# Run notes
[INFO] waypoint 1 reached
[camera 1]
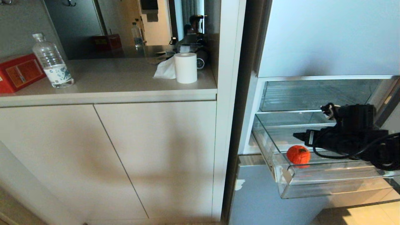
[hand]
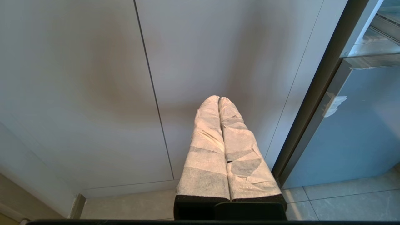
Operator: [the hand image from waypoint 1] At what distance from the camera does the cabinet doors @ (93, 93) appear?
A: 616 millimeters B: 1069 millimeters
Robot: A
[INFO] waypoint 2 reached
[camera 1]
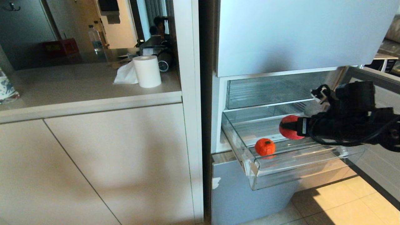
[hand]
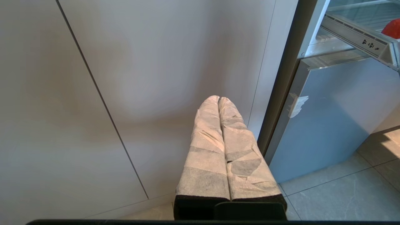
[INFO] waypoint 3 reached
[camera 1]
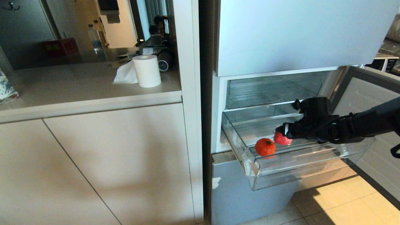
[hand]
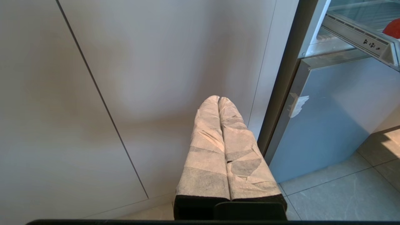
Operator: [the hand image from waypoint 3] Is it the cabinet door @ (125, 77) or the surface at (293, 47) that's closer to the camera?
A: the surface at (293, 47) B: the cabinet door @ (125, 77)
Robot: B
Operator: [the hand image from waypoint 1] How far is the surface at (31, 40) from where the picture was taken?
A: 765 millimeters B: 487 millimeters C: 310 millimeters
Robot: B
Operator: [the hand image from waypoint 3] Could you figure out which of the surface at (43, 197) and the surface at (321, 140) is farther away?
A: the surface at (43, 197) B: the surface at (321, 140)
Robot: B
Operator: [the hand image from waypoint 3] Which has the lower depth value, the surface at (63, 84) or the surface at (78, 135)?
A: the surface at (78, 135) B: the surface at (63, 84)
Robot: B
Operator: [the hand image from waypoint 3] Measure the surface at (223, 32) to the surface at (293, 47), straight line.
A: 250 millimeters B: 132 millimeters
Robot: A
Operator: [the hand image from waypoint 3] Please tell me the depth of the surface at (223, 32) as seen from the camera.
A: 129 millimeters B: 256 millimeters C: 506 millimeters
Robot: C
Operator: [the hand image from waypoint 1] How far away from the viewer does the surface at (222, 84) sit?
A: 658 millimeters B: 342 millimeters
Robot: A
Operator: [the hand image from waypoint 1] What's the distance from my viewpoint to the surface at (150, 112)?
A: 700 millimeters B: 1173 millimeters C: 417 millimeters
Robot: A
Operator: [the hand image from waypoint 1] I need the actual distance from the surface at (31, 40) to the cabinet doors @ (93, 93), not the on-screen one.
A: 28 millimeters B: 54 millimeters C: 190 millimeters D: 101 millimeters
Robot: C
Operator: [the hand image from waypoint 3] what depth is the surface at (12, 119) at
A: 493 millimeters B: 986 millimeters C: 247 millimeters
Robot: A
